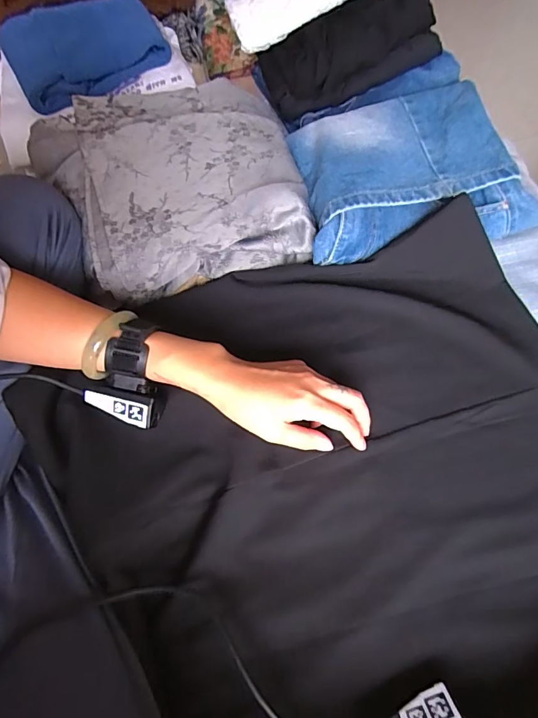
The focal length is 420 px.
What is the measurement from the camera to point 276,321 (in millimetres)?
476

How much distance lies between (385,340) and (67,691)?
0.383 meters

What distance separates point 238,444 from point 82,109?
40.6 centimetres

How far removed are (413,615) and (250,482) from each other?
166mm

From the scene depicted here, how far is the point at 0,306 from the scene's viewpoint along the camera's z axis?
0.351 metres

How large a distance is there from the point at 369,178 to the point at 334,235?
8.3 centimetres

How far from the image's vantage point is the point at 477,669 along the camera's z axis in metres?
0.313

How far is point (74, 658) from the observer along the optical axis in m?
0.321

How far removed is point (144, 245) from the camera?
42.4 cm

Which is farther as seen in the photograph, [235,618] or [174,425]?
[174,425]

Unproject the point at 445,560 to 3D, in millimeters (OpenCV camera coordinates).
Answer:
(148, 166, 349)

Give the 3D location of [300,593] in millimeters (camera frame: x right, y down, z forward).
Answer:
(27, 191, 351)

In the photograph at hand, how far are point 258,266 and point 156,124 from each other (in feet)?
0.607

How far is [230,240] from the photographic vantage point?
45.1cm

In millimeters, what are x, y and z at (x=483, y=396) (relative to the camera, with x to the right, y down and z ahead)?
(210, 36, 404)

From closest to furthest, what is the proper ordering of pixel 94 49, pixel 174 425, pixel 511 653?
pixel 511 653 < pixel 174 425 < pixel 94 49

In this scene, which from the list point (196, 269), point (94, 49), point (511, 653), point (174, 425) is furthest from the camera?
point (94, 49)

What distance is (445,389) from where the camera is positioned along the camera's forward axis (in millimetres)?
409

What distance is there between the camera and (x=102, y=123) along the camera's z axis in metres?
0.458

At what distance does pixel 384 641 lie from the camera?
0.325 metres

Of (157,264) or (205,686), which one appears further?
(157,264)

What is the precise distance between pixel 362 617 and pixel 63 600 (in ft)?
0.779

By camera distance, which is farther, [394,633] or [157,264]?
[157,264]
